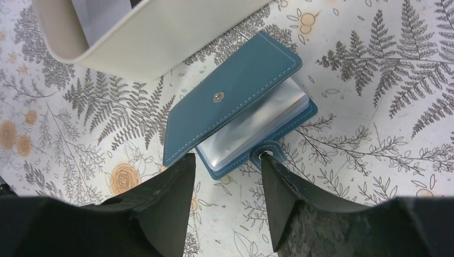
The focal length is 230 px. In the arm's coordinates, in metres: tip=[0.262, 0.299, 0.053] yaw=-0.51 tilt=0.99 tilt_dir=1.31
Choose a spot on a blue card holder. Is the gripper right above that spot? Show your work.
Blue card holder: pixel (240, 88)
Where the gripper would land: (241, 157)
Error right in the picture ≈ 0.010 m
Error up in the picture ≈ 0.045 m
Picture right, in the arm's axes = (cos(yaw), sin(yaw)) = (cos(-0.51), sin(-0.51)) = (0.873, -0.488)
Picture up, in the arm's axes = (-sin(yaw), cos(yaw)) = (0.488, 0.873)
Move = error right × picture right + error up × picture up = 0.010 × (0.873, -0.488) + 0.045 × (0.488, 0.873) = (0.031, 0.034) m
Goal = tip + move = (0.262, 0.299) + (0.031, 0.034) = (0.293, 0.333) m
Distance to move = √(0.031² + 0.034²) = 0.046 m
Lined up (within 0.02 m)? 0.046 ≥ 0.02, so no
